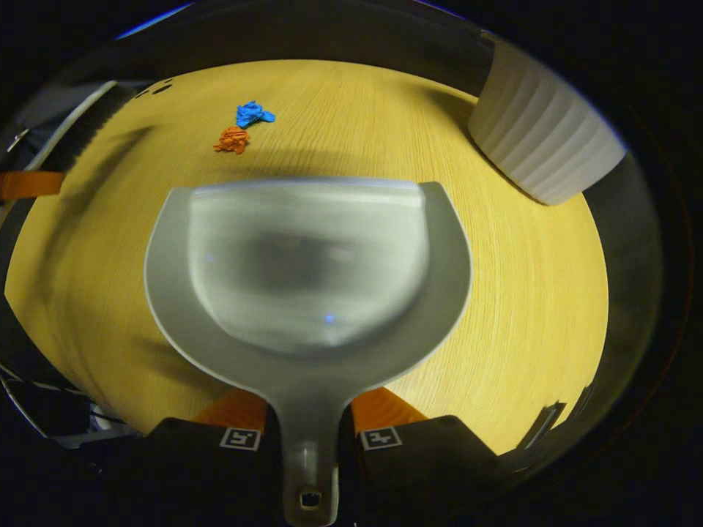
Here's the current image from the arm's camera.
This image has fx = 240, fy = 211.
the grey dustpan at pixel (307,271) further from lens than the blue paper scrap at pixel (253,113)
no
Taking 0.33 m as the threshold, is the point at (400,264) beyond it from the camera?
no
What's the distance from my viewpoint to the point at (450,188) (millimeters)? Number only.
202
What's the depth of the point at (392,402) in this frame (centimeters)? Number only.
9.7
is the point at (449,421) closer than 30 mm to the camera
no
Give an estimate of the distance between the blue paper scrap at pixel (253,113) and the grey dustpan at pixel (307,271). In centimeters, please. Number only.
20.6
